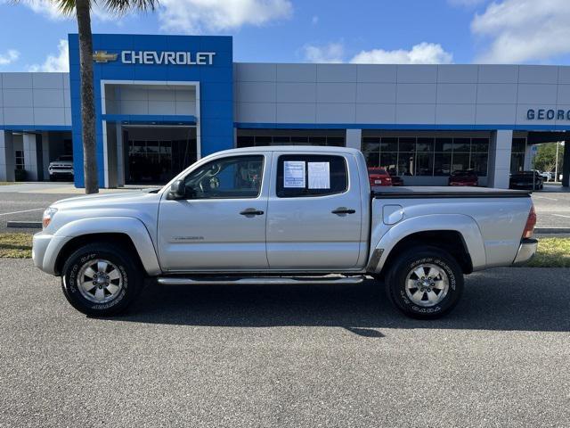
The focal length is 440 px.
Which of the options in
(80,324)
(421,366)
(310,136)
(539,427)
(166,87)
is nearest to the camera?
(539,427)

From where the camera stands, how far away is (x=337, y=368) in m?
3.77

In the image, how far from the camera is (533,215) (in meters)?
5.00

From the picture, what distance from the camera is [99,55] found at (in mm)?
25453

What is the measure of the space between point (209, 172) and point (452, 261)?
2.93 meters

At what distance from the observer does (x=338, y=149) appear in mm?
5227

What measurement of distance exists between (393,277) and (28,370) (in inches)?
143

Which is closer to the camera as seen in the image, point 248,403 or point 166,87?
point 248,403

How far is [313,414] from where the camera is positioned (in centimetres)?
308

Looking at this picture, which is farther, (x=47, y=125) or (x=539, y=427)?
(x=47, y=125)

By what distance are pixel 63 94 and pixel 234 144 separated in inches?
529

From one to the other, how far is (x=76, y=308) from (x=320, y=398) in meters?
3.08

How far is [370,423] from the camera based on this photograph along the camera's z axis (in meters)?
2.98

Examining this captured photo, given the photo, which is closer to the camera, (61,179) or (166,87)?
(166,87)

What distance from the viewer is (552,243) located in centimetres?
896

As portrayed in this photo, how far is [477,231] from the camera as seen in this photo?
4902mm

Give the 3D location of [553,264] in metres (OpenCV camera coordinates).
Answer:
(4.57, 0.86, 7.43)

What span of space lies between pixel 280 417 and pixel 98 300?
2.84 meters

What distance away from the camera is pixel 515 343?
4.32 metres

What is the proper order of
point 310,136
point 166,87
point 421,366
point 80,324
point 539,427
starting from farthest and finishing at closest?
1. point 310,136
2. point 166,87
3. point 80,324
4. point 421,366
5. point 539,427

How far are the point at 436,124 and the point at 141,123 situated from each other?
18.3 metres

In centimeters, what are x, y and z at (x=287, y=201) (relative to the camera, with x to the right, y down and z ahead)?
(2, -13, 488)

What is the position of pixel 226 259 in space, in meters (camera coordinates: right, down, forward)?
(-0.66, 0.52, 4.91)
